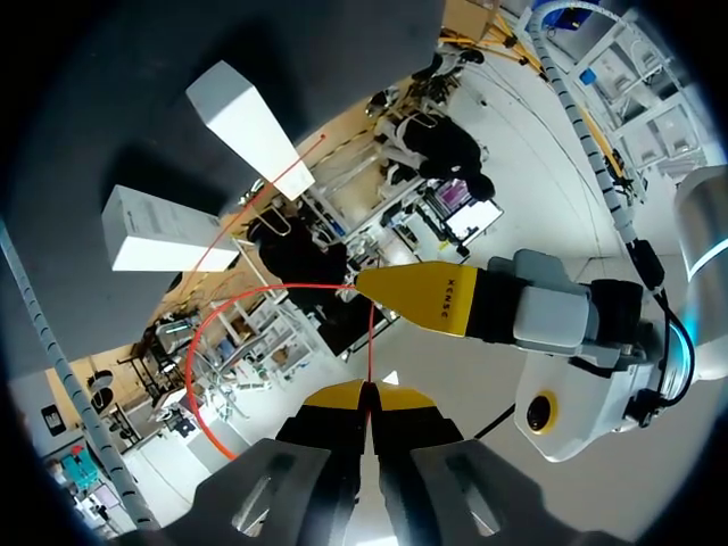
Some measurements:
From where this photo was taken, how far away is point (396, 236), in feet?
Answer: 19.5 ft
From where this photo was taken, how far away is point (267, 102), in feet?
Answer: 0.9 ft
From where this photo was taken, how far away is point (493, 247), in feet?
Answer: 15.1 ft
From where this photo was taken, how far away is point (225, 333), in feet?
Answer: 14.2 ft
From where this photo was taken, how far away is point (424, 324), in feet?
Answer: 0.3 ft
